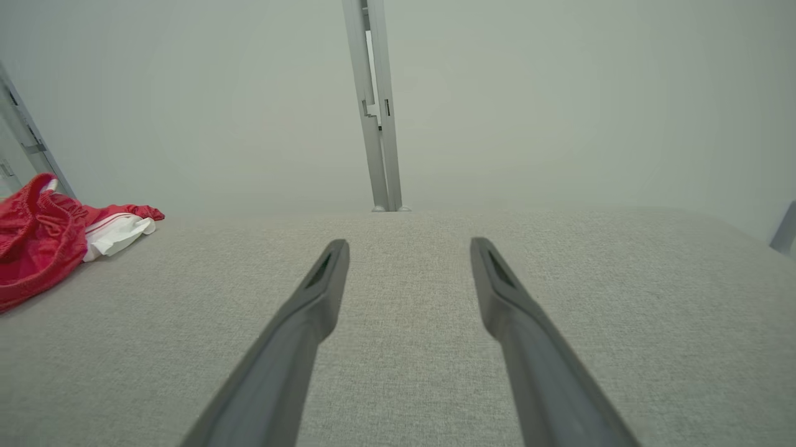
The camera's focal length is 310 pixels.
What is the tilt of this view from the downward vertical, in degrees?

62°

